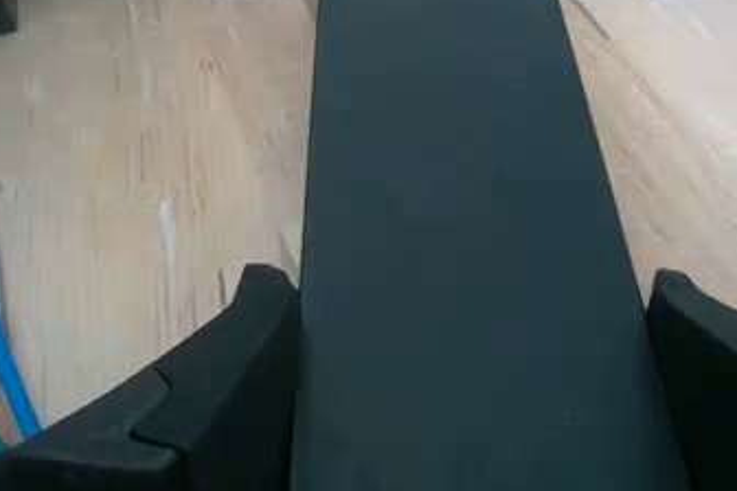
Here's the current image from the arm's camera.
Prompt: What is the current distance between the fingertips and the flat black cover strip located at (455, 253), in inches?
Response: 0.6 in

